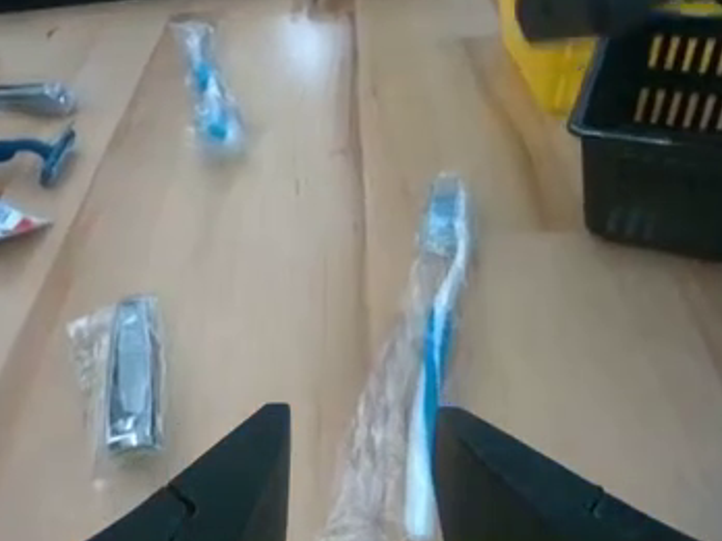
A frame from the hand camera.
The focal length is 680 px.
Input: If I pad the canvas so the yellow bin at <552, 63> ends up centred, which side needs the extra padding, right or left?
Output: Right
Input: If the camera had to face away from the yellow bin at <552, 63>, which way would it rotate, left or right?
Output: Left
